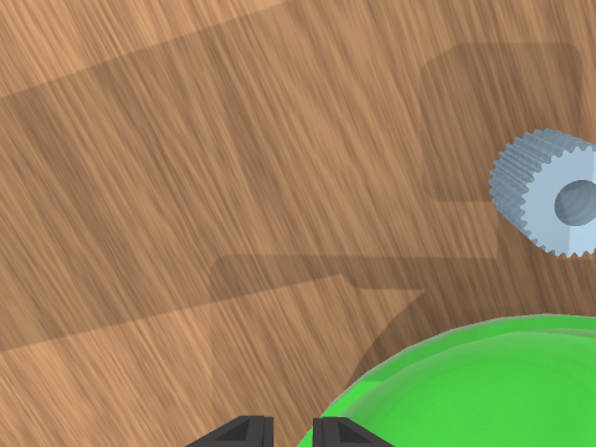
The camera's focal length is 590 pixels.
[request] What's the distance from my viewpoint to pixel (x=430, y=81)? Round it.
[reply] 15 cm
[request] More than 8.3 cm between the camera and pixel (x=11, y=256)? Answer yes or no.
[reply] yes
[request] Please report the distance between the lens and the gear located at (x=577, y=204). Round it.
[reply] 15 cm
